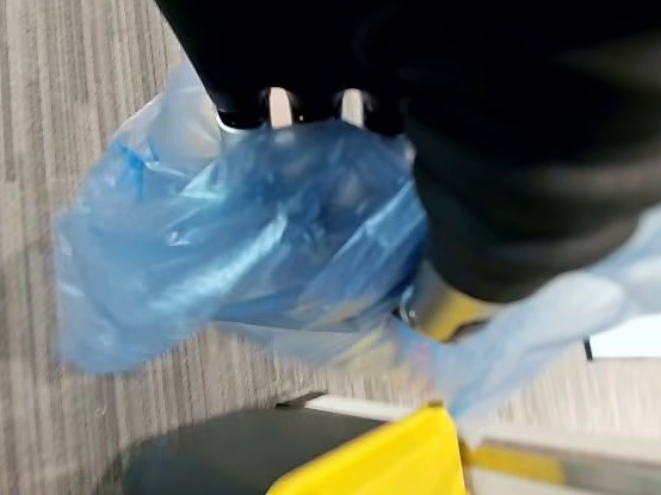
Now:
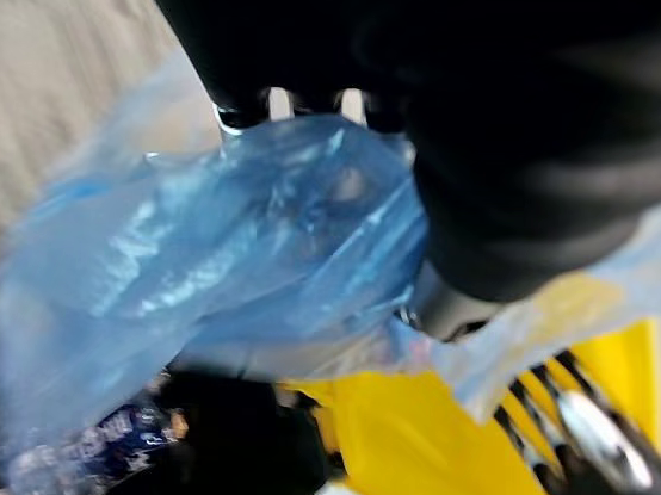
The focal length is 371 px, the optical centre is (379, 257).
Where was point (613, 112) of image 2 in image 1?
on the gripper
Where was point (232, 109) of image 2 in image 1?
on the gripper
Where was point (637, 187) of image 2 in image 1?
on the gripper
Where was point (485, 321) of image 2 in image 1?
on the gripper
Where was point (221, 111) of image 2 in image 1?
on the gripper
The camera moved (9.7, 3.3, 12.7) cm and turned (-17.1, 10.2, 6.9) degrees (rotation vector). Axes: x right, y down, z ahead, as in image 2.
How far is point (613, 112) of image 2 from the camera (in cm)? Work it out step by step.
Same point in image 1: it moves with the camera, so can't triangulate
Depth by eye ~ 4.2 cm
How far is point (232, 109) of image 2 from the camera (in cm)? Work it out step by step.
Same point in image 1: it moves with the camera, so can't triangulate
Depth by eye ~ 11.3 cm
